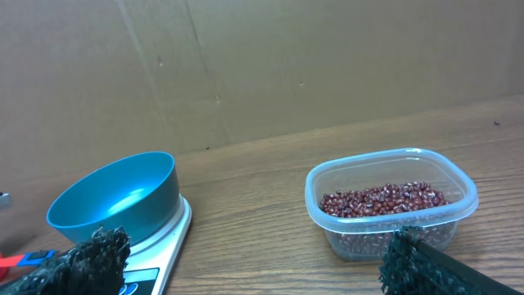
Which way should the end effector shift to line up with the blue bowl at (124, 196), left or right?
a. right b. left
b

wrist cam says up or down from the tool axis for the white scale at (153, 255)?
a. up b. down
b

Find the left/right offset of the white scale relative to the tips of the gripper.
a. 13.6 cm to the right b. 13.6 cm to the left
b

how far do the fingers have to go forward to get to the white scale
a. 57.2 cm b. 31.7 cm c. 17.6 cm
c

